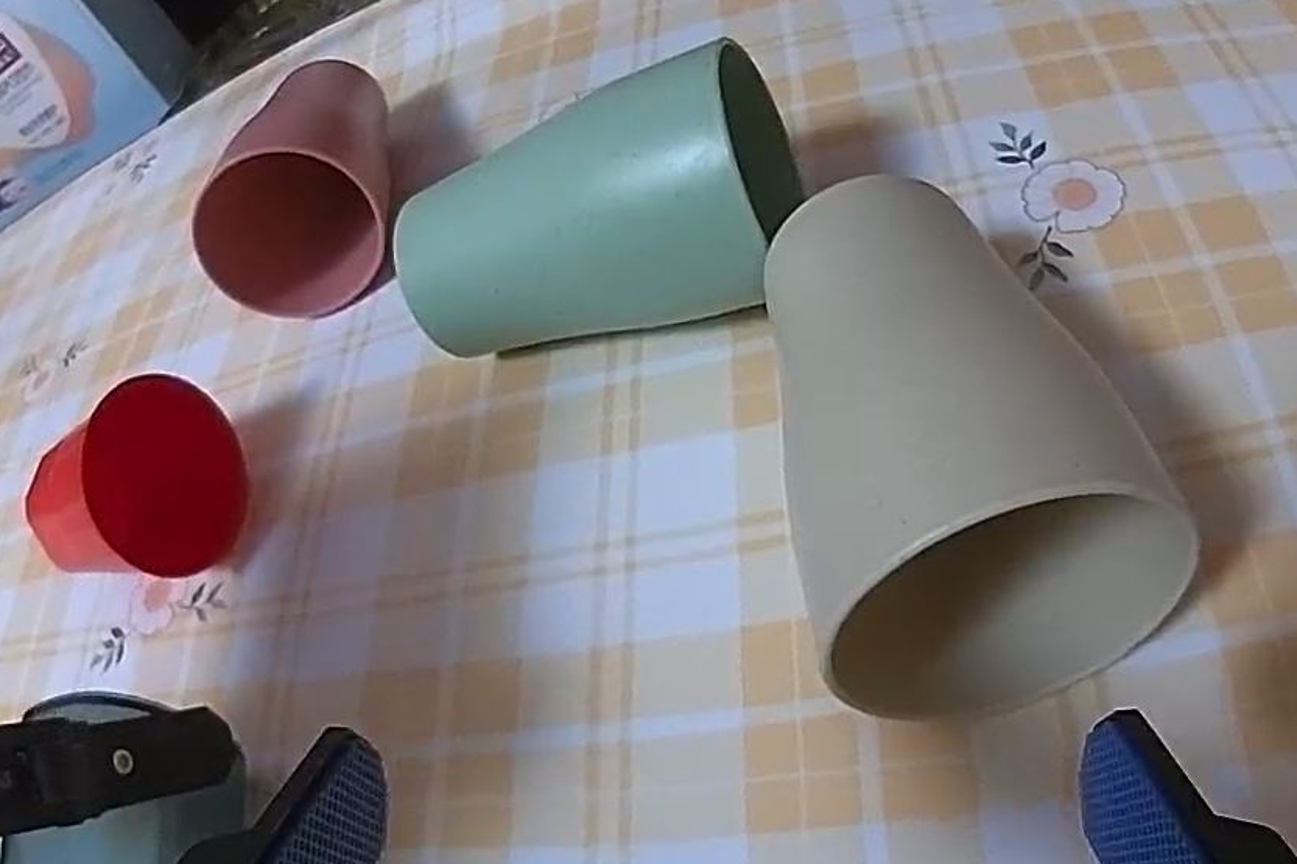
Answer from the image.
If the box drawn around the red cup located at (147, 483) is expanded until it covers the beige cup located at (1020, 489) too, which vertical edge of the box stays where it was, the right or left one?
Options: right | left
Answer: left
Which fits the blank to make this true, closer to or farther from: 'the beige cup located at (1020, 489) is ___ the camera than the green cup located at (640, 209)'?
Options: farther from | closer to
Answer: closer to
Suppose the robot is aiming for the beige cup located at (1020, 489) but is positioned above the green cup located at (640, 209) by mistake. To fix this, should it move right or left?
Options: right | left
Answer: right
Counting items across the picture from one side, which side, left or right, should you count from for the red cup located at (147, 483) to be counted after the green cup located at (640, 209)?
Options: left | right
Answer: right
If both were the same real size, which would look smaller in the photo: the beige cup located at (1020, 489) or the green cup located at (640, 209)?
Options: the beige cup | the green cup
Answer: the green cup
